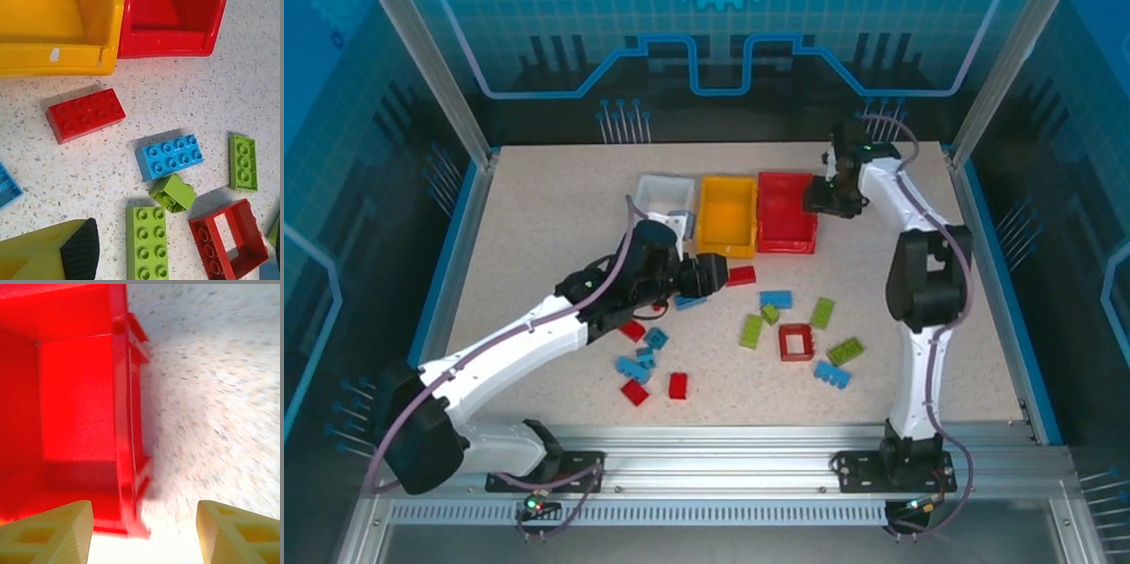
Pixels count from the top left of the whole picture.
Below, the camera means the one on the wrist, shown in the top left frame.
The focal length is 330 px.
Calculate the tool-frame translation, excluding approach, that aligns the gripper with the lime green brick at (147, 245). Move 3.5 cm to the left and 15.4 cm down.
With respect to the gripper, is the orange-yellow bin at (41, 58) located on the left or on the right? Pretty sure it's left.
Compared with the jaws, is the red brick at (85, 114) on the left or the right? Left, that's it.
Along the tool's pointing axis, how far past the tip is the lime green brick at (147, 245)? Roughly 13.4 cm ahead of the tips.
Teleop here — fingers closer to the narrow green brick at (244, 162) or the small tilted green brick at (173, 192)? I'd say the small tilted green brick.
